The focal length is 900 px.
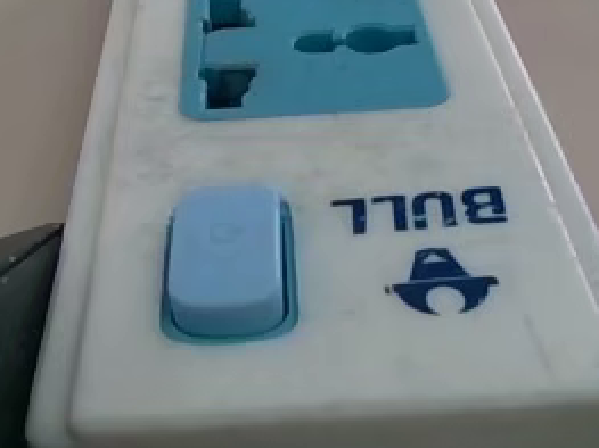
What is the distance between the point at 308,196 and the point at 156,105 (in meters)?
0.026

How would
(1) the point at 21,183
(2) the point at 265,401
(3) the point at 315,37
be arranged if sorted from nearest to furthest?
(2) the point at 265,401 < (3) the point at 315,37 < (1) the point at 21,183

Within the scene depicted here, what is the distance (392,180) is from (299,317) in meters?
0.021

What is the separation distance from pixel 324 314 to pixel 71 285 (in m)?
0.025

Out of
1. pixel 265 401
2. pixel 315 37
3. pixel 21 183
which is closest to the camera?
pixel 265 401

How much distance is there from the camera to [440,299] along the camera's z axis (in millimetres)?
85

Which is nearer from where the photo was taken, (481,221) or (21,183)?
(481,221)

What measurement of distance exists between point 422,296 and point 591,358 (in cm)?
1.6

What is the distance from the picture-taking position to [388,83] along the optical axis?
0.361 ft

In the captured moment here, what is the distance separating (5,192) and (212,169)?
0.235 ft

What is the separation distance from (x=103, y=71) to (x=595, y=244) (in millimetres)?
65

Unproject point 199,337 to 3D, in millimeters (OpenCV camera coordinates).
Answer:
(-9, 10, 81)

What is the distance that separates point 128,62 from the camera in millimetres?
116

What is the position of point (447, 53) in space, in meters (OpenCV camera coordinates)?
(0.019, -0.022, 0.114)

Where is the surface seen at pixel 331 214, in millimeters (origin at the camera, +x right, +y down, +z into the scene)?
(3, -1, 92)

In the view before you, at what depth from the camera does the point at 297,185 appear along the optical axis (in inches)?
3.79

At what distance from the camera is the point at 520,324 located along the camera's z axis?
83mm

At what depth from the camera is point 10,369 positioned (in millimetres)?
82

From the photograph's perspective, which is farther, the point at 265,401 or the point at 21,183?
the point at 21,183

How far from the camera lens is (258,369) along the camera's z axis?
0.079 metres

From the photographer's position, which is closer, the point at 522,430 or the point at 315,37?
the point at 522,430

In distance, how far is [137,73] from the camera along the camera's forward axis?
0.114 meters

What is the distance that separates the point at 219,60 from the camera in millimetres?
115
